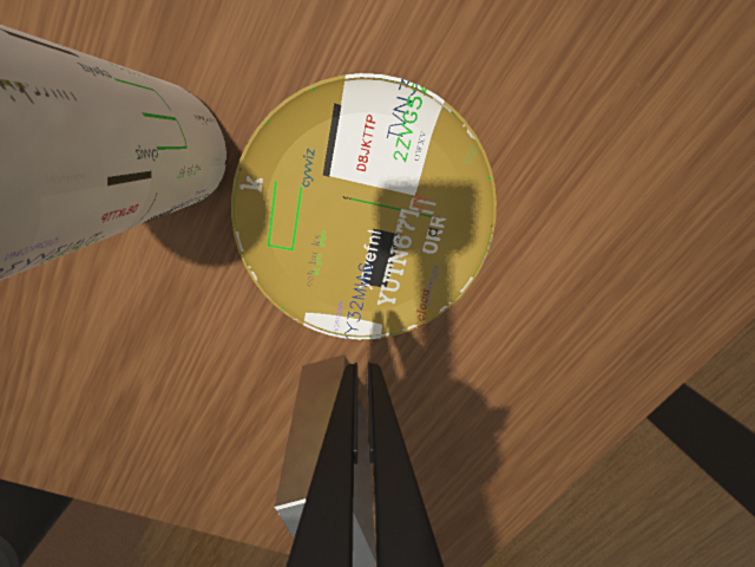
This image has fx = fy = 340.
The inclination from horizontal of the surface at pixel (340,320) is 27 degrees.
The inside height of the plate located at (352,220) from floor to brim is 0.3 in.
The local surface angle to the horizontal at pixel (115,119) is 90 degrees.
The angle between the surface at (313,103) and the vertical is 61 degrees.
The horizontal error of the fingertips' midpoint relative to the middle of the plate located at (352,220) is 1.2 in.
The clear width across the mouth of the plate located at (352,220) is 5.1 in.
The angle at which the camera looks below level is 67 degrees.
